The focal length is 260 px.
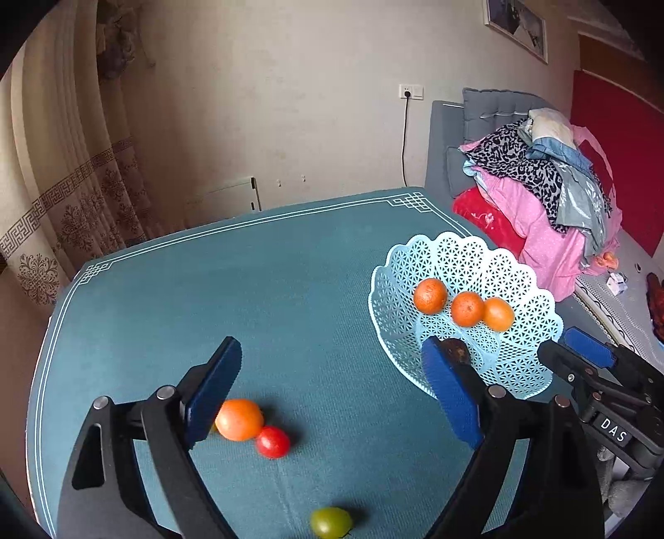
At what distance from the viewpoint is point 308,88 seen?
103.8cm

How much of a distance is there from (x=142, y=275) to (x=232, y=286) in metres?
0.175

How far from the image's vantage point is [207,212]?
1.261 metres

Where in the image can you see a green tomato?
[330,521]

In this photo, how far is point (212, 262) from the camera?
1.154 feet

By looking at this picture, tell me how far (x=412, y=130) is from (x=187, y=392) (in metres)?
1.676

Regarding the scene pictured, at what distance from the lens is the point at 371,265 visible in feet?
1.116

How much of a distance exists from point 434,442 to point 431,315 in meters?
0.140

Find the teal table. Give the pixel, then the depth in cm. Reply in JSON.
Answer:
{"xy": [290, 290], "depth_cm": 31.1}

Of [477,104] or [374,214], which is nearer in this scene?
[374,214]

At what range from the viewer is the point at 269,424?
192 mm

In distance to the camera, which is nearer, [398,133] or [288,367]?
[288,367]

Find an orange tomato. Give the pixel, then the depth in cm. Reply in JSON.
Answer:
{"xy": [238, 419], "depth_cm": 16.9}

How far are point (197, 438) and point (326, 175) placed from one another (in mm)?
1462

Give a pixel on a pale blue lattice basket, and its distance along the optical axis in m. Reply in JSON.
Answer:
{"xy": [398, 328], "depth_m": 0.246}

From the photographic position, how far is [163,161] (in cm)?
100.7

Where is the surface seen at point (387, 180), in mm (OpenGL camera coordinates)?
(376, 589, -1534)

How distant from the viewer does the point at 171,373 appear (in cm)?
22.0

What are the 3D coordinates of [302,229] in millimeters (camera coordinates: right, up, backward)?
(-43, 70, -409)

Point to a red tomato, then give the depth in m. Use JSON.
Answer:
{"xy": [272, 442], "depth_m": 0.160}

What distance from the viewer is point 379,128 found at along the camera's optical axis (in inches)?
50.94

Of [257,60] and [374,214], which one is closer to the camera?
[374,214]
